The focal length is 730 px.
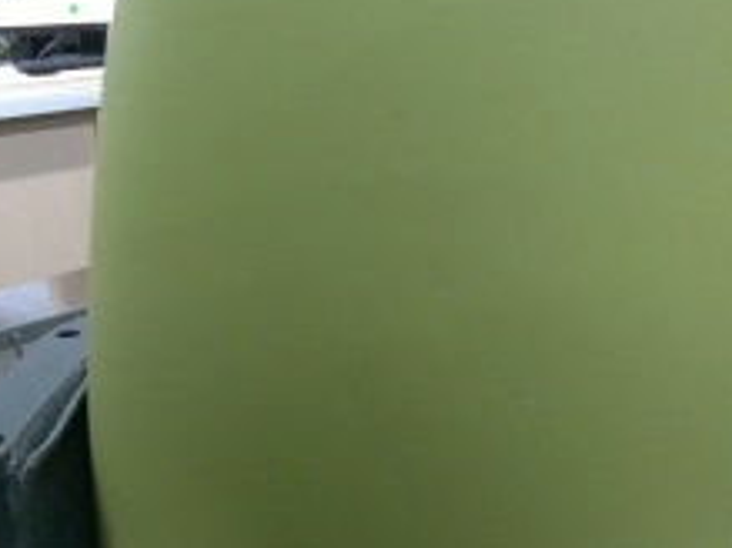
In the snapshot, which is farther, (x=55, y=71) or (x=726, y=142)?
(x=55, y=71)

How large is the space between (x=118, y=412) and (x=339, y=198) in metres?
0.030

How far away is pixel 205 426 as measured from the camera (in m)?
0.058

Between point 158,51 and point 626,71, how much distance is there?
3.5 cm

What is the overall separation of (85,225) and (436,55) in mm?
1666

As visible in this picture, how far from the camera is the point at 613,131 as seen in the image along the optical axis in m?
0.051

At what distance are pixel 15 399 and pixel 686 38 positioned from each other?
7.1 cm

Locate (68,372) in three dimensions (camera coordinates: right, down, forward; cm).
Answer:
(-3.5, 1.1, 8.3)

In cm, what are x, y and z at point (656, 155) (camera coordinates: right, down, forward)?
(2.1, -0.8, 5.3)

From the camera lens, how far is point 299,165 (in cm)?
5.2

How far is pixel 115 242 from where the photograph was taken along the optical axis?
0.061 m

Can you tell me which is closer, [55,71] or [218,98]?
[218,98]

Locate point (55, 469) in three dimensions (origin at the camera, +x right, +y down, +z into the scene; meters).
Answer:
(-0.032, 0.020, 0.072)

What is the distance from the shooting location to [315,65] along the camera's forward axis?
0.166 ft

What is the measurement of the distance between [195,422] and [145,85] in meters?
0.027

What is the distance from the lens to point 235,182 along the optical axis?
53 mm

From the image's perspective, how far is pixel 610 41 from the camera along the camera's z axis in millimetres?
51

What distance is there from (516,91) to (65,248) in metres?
1.668

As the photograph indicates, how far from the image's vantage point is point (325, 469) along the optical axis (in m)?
0.055

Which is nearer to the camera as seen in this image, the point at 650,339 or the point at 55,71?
the point at 650,339

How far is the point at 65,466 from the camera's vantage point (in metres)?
0.074
